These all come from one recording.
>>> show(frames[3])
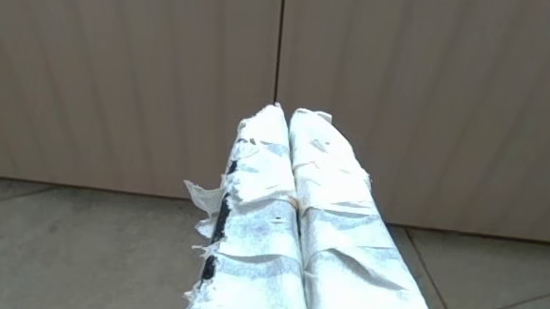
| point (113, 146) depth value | 76.9 cm. |
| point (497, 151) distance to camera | 70.0 cm. |
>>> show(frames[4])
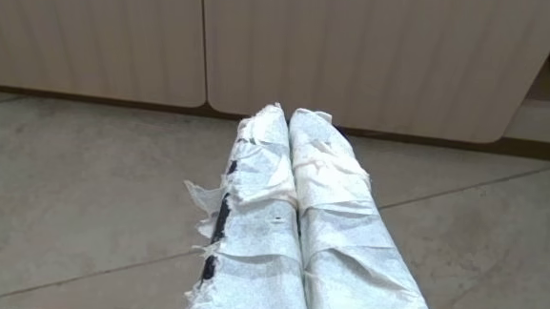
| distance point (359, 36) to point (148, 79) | 31.6 cm. |
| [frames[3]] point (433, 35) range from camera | 57.7 cm. |
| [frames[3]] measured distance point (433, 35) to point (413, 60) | 3.4 cm. |
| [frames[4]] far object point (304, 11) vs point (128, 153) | Point (128, 153). |
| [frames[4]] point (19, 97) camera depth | 101.1 cm. |
